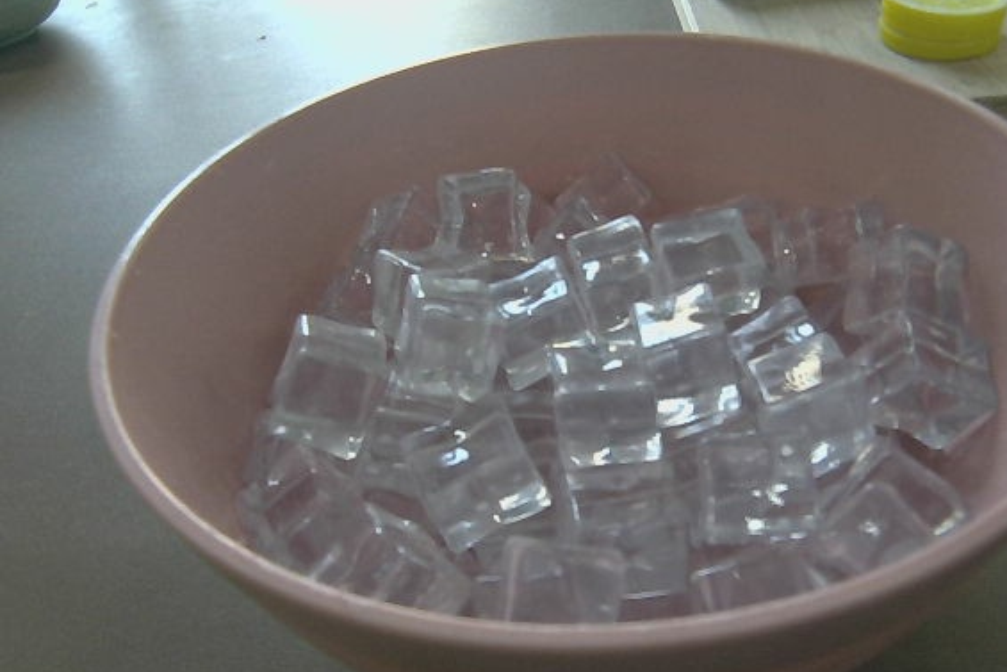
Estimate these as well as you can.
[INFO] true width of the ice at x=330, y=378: 2.3 cm
